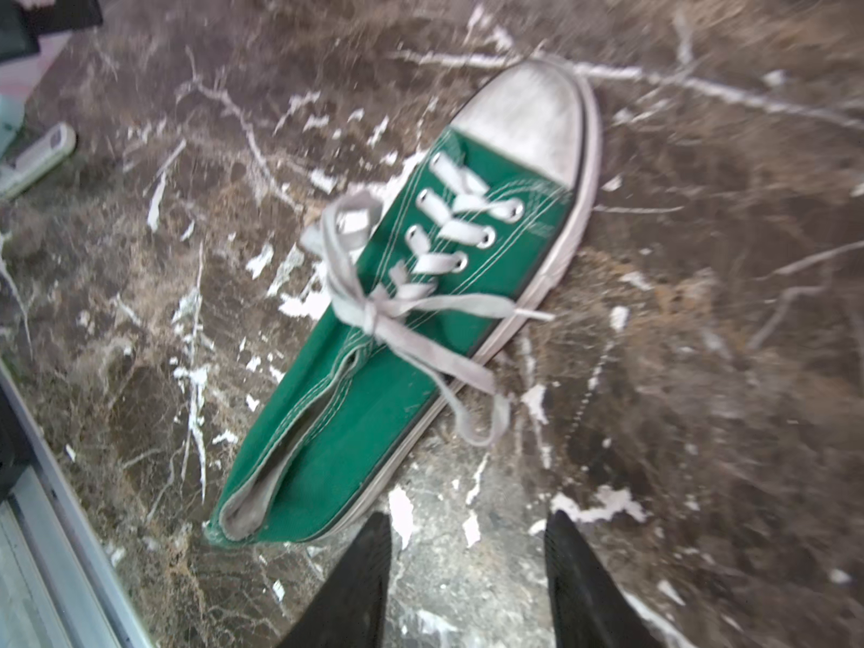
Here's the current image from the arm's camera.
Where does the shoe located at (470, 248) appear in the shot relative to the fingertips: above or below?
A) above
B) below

A)

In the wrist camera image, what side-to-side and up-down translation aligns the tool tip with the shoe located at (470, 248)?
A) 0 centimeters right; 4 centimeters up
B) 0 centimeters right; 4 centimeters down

A)

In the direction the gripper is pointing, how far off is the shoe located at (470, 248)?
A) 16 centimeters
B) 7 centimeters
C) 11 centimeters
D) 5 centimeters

C)

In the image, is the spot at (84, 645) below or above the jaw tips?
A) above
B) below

B)

